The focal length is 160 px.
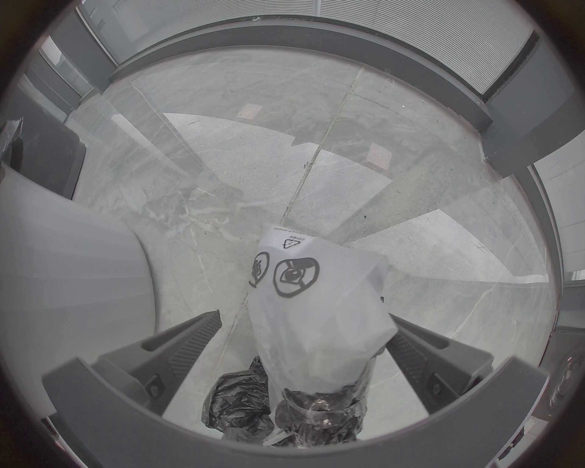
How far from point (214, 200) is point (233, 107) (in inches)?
6.85

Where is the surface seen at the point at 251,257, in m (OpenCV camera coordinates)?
(-0.042, 0.024, 0.158)

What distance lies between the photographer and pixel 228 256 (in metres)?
0.159

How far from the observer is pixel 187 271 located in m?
0.156

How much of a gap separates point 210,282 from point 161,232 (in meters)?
0.096

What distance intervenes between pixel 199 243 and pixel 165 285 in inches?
2.69

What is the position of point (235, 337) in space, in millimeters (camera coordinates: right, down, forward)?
(-59, 107, 141)

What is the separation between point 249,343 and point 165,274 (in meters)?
0.125

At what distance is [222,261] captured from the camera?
15.8 cm

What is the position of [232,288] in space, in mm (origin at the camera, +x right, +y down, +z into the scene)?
(-60, 55, 152)

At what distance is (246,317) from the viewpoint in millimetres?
147

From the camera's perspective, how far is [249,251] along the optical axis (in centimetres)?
16.0

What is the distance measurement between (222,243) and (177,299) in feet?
0.282

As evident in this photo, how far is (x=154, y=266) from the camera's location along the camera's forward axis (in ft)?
0.515

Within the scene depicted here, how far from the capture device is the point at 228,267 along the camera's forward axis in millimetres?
156

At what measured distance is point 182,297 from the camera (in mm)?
149

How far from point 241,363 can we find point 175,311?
0.095 m

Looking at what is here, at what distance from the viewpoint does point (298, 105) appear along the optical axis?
21.2 cm
